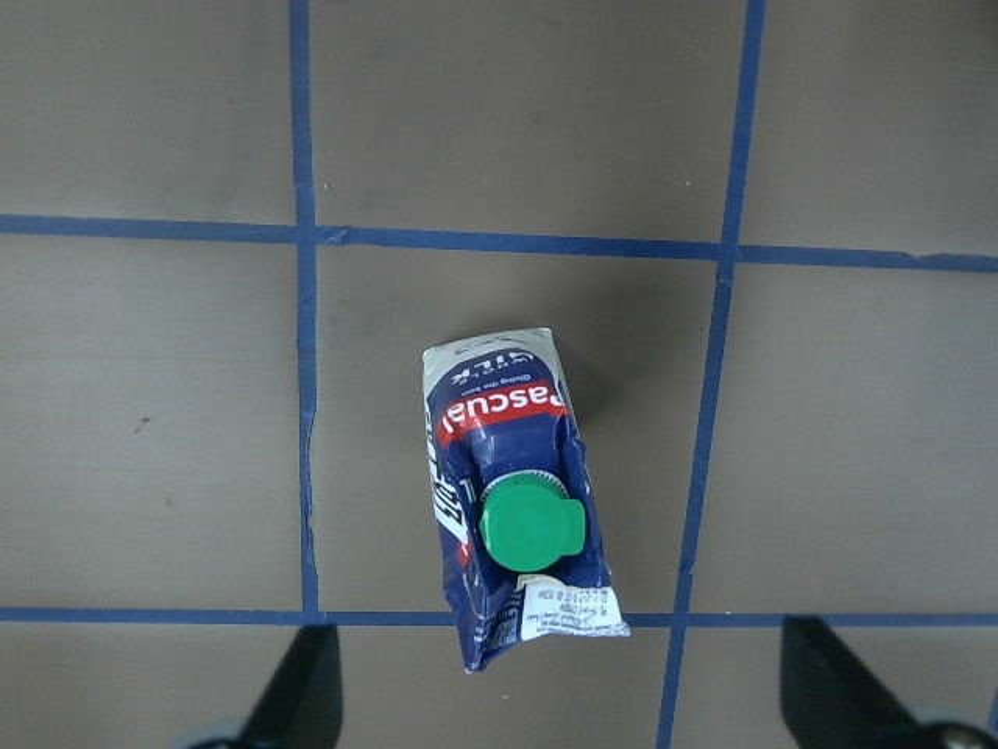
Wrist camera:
how far is the milk near (507, 501) off the gripper centerline, left or right? Reply in plain English.
Should be 1.0 cm to the left.
What's the remaining forward stroke to the milk near (507, 501)? Reply in plain English.
About 8.1 cm, forward only.
